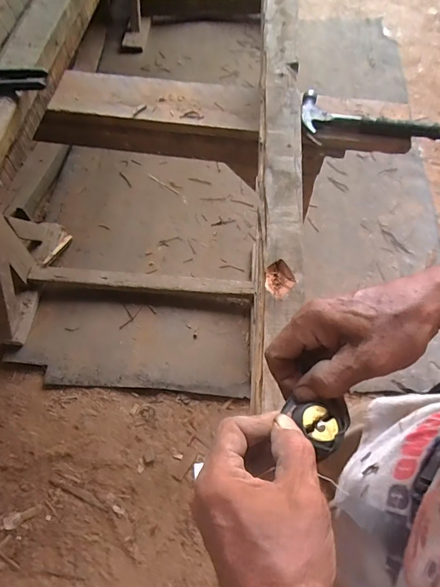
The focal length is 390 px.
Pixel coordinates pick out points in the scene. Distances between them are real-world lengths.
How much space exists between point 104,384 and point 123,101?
31.92 inches

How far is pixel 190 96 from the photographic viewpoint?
71.1 centimetres

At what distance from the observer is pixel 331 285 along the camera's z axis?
1392mm

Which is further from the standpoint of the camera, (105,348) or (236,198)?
(236,198)

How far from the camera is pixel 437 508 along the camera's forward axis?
283mm

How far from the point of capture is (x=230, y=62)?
5.891 feet

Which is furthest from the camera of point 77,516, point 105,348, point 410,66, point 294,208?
point 410,66

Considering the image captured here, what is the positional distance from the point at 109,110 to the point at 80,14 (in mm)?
226

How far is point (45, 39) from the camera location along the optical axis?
64.0 cm

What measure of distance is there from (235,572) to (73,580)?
3.507ft

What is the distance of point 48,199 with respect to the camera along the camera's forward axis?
1.49m

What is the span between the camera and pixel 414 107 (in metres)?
1.69

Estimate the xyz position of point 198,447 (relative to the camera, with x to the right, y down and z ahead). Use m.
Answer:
(-0.063, 0.454, 1.155)

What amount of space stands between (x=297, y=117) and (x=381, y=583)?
1.774 ft

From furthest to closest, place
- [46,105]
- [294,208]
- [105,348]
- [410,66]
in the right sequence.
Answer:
[410,66]
[105,348]
[46,105]
[294,208]

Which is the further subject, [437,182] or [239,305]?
[437,182]

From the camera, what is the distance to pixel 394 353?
10.30 inches

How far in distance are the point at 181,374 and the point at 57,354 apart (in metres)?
0.39

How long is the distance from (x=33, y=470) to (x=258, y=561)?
1109mm

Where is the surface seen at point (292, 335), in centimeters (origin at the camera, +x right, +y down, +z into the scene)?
(5.4, 3.2, 29.1)

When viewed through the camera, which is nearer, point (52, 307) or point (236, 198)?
point (52, 307)

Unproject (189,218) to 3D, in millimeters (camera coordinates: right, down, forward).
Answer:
(-113, -281, 1468)

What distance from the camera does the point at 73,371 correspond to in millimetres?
1188
